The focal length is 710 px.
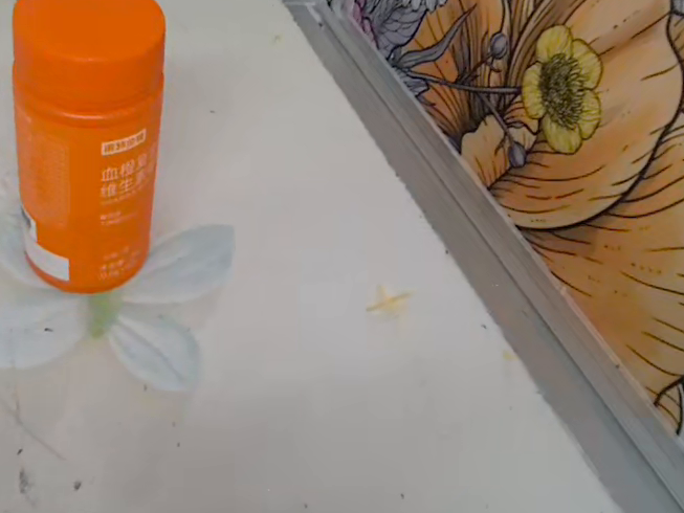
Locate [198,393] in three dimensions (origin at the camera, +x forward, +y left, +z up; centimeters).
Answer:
(26.9, 5.6, -4.8)

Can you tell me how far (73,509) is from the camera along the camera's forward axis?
230 mm

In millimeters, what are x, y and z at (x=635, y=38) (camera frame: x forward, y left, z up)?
(359, -140, 101)

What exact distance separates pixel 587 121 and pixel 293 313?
0.651ft

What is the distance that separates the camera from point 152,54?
0.221 meters

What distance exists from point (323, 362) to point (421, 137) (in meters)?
0.192

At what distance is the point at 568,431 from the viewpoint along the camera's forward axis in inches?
12.03

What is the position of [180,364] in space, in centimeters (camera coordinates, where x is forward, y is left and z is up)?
(27.3, 6.5, -3.9)

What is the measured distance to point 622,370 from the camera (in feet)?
1.320

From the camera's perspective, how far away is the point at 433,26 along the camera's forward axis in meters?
0.489

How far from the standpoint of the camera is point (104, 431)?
0.249 m

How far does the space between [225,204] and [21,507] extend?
154 millimetres

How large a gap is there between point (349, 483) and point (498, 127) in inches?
10.15

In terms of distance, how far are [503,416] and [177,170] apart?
0.179 metres

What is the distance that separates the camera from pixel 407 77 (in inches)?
20.58

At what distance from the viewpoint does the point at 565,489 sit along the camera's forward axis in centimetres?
28.8

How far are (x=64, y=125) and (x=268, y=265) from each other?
0.120 m

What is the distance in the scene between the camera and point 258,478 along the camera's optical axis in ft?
0.836
